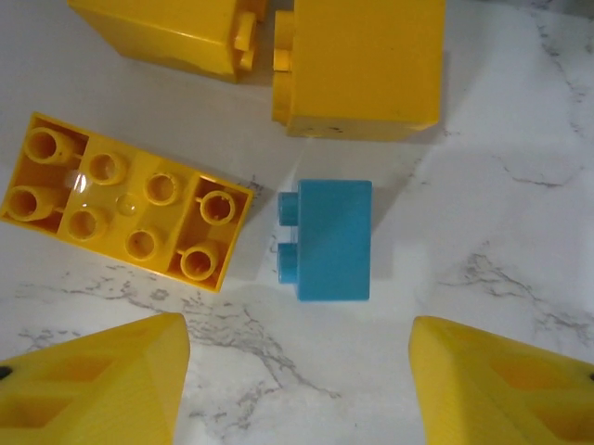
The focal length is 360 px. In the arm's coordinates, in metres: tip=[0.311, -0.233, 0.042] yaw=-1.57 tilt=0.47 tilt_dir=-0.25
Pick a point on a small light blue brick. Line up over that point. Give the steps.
Small light blue brick: at (325, 239)
Spot straight below the gripper: (288, 302)
Offset right in the image ≈ 0.006 m
Offset up in the image ≈ 0.025 m
Image right, in the arm's axes = (cos(yaw), sin(yaw)) = (cos(-1.57), sin(-1.57)) = (0.001, -1.000)
Image up, in the arm's axes = (-sin(yaw), cos(yaw)) = (1.000, 0.001)
Move = offset right * image right + offset up * image up = 0.006 * (0.001, -1.000) + 0.025 * (1.000, 0.001) = (0.025, -0.006) m
Target = tip + move = (0.311, -0.233) + (0.025, -0.006) = (0.336, -0.239) m
Length of the move = sqrt(0.025^2 + (-0.006)^2) = 0.026 m
Lined up before moving (within 0.02 m)? 0.026 >= 0.02, so no
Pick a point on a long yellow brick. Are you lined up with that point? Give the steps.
Long yellow brick: at (125, 215)
Spot straight below the gripper: (288, 302)
Offset right in the image ≈ -0.047 m
Offset up in the image ≈ 0.031 m
Image right, in the arm's axes = (cos(yaw), sin(yaw)) = (cos(-1.57), sin(-1.57)) = (0.001, -1.000)
Image up, in the arm's axes = (-sin(yaw), cos(yaw)) = (1.000, 0.001)
Move = offset right * image right + offset up * image up = -0.047 * (0.001, -1.000) + 0.031 * (1.000, 0.001) = (0.031, 0.047) m
Target = tip + move = (0.311, -0.233) + (0.031, 0.047) = (0.342, -0.186) m
Length of the move = sqrt(0.031^2 + 0.047^2) = 0.056 m
Lined up (within 0.02 m)? 0.056 >= 0.02, so no
